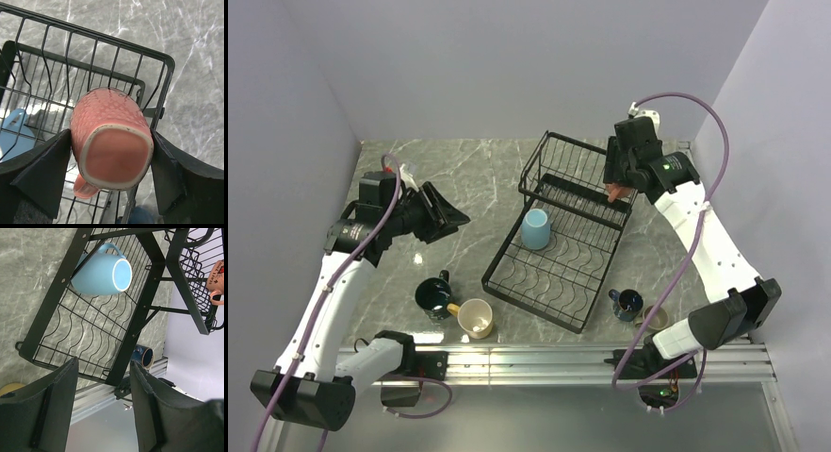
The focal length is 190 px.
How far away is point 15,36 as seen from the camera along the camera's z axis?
0.42 metres

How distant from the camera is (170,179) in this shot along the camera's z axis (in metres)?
0.09

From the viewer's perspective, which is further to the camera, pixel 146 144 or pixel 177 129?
pixel 177 129

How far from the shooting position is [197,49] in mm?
425

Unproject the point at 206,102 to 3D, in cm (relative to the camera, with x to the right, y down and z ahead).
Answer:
(21.7, -2.1, 42.5)

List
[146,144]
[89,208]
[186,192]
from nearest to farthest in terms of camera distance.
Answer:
[186,192] → [146,144] → [89,208]

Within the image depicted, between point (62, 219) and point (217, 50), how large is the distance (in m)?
0.52

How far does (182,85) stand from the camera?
1.395ft

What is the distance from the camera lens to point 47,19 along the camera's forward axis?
0.589 feet

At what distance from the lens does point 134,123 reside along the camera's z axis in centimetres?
11.9

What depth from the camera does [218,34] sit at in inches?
16.76

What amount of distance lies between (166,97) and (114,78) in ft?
0.41

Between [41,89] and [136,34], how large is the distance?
0.25 metres

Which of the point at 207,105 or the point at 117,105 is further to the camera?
the point at 207,105

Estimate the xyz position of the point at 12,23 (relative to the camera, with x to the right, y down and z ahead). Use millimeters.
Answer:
(-225, -200, 424)

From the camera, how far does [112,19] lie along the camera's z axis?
0.42 metres

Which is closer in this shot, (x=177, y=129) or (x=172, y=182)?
(x=172, y=182)

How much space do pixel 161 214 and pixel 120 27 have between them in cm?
40.5

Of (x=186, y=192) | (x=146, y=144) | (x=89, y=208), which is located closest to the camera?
(x=186, y=192)

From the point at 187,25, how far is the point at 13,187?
472 mm

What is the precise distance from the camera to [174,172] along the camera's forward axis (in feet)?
0.26

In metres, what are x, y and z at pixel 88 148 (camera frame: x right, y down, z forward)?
(-0.014, 0.022, 0.112)

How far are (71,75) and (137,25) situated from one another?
7.44 inches
